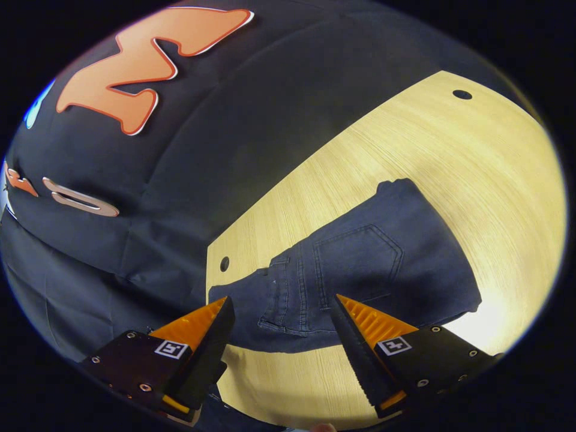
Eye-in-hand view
- Tell me the distance from the viewpoint to the spot at (429, 150).
- I'd say 0.246 metres.
- Which of the spot at (264, 306) and the spot at (171, 164) is at the front, depth-wise?
- The spot at (264, 306) is closer to the camera.
- Am I right that the spot at (275, 121) is closer to the camera than the spot at (197, 183), or not? True or false?
- True.
- Determine whether the spot at (276, 223) is positioned at a distance of less than 0.8 metres from the camera. True or false?
- True.
- The spot at (384, 99) closer than 0.6 metres to the lens? True or false?
- True.
- Quick check: how far is the spot at (276, 223) from the spot at (197, 183)?
- About 0.241 metres apart.
